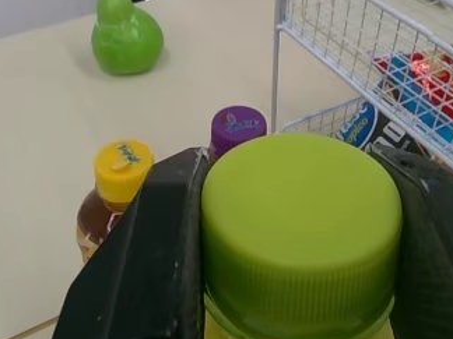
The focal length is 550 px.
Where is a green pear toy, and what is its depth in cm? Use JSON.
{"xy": [127, 35], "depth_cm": 55.7}
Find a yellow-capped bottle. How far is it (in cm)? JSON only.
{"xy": [123, 161], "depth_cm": 25.5}
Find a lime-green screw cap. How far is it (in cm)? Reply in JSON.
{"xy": [301, 207], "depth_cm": 8.0}
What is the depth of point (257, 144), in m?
0.092
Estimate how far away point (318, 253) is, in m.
0.073
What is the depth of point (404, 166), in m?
0.085
